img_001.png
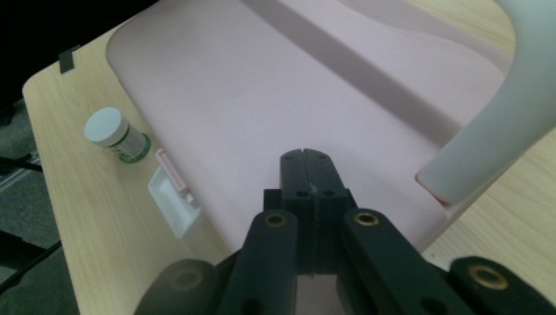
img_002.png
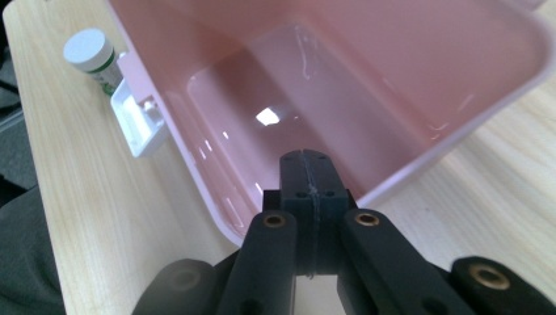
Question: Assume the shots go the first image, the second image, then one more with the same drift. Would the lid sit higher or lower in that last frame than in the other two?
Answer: higher

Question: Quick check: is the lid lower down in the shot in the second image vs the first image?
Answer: no

